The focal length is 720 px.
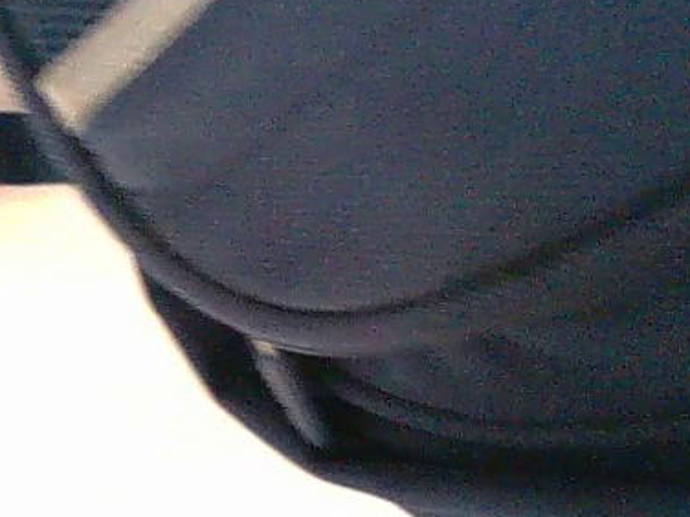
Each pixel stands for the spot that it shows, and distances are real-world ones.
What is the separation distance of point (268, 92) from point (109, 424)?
170 millimetres

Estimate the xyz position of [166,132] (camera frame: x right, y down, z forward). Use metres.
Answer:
(-0.025, -0.018, 0.102)

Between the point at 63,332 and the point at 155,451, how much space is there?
5.3 centimetres

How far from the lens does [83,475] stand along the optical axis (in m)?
0.24

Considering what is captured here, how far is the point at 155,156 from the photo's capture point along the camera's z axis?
103mm

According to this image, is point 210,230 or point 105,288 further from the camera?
point 105,288

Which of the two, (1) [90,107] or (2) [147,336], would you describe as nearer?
(1) [90,107]

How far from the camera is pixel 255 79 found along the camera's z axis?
3.81 inches

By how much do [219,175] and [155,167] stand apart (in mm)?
10

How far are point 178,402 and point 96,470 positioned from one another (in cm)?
4.4

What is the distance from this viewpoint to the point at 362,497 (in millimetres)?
199

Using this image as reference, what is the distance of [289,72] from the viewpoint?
9.5 cm

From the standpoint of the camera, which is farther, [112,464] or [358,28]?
[112,464]

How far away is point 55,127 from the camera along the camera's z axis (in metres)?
0.11

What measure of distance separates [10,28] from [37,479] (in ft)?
0.61

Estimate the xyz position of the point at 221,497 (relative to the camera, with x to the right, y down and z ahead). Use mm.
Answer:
(-38, 74, 216)

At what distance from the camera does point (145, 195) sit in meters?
0.11

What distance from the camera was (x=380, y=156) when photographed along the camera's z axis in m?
0.10

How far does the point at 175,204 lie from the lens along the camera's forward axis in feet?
0.34

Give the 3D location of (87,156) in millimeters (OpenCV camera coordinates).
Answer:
(-39, -15, 106)

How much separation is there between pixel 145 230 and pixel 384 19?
4.5cm
